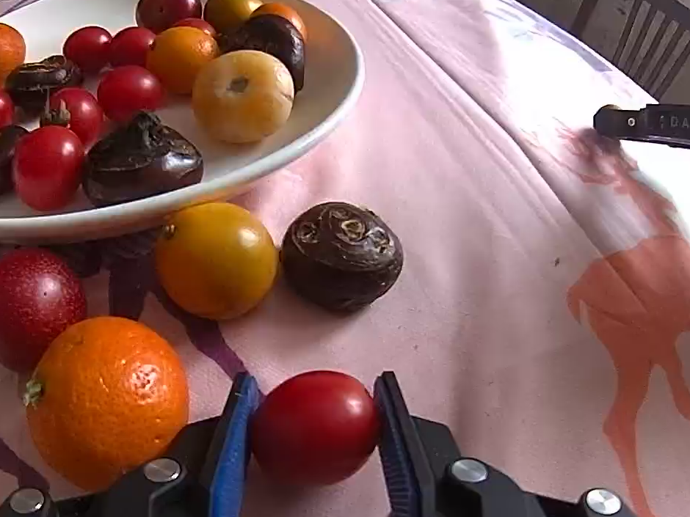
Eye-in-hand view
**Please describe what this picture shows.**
A gripper is positioned around a small, round red item on a pink patterned cloth, with other rounded produce-like items nearby and on a white dish.

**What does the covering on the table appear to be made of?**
Fabric

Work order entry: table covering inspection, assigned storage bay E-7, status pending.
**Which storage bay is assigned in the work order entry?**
The assigned storage bay is E-7.

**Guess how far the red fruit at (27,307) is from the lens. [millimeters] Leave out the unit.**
109

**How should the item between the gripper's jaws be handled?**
Gently, without squeezing hard

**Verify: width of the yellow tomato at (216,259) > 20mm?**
Yes

